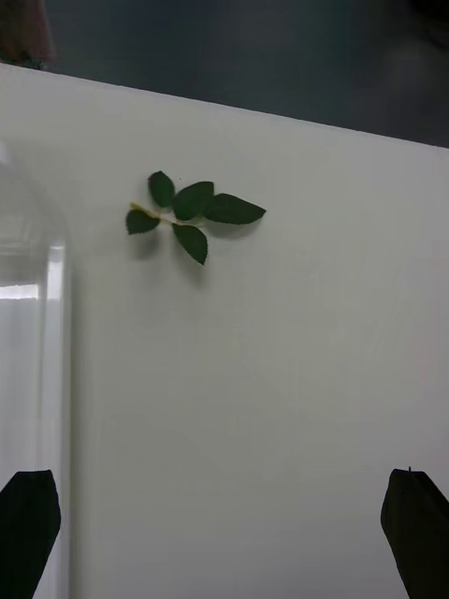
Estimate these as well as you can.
(1) What distance separates the spot at (359, 231) from the camera?
(a) 17 inches (b) 26 inches
Solution: (a)
(2) Which has the larger depth value, the spot at (239, 562) or the spot at (301, 424)?
(a) the spot at (239, 562) (b) the spot at (301, 424)
Solution: (b)
(3) I'm trying to figure out if the spot at (364, 508) or the spot at (352, 250) is closer to the camera. Which?
(a) the spot at (352, 250) (b) the spot at (364, 508)
Solution: (b)
(4) depth from camera for the spot at (82, 65)
(a) 50 inches (b) 6 inches (c) 24 inches (d) 12 inches
Solution: (a)
(5) I'd like the distance from the camera to the spot at (174, 536).
(a) 6 inches (b) 11 inches
Solution: (b)
(6) I want to know how far the spot at (364, 508) is from the spot at (239, 562).
(a) 20 inches (b) 5 inches (c) 10 inches (d) 40 inches
Solution: (b)
(7) How far are the spot at (82, 65) and the spot at (301, 424) from each other?
(a) 56 inches (b) 118 inches
Solution: (a)
